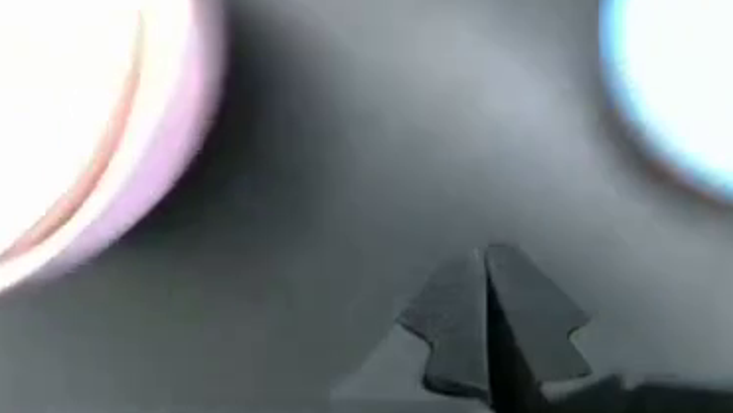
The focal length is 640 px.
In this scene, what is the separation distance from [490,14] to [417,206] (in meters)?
0.098

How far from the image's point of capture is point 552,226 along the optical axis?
0.277 metres

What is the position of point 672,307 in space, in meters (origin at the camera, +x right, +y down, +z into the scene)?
(0.126, 0.041, 0.260)

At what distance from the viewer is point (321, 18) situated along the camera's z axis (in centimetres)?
31.9

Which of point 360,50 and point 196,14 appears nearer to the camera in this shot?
point 196,14

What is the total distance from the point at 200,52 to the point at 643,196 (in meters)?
0.191

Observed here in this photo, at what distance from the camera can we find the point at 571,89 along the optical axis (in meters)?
0.282

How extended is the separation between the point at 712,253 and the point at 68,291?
30.9cm

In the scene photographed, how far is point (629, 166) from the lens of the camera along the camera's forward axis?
0.891 ft

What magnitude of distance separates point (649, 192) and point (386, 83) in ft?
0.423

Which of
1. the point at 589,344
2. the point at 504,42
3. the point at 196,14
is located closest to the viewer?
the point at 589,344

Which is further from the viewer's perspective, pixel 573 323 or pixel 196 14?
pixel 196 14

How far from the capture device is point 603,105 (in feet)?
0.910

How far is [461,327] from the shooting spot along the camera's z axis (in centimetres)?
7.7

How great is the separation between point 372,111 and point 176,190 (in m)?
0.109

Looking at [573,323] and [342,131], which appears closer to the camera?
[573,323]

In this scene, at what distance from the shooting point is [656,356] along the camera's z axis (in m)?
0.259

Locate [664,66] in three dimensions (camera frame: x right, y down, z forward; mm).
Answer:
(111, -52, 229)

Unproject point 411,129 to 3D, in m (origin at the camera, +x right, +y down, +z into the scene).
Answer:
(0.022, -0.037, 0.300)

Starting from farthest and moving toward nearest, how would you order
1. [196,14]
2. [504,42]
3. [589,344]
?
[504,42] > [196,14] > [589,344]

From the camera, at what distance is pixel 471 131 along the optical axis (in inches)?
11.50

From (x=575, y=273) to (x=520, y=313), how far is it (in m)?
0.205

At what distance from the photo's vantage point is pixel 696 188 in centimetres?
26.2
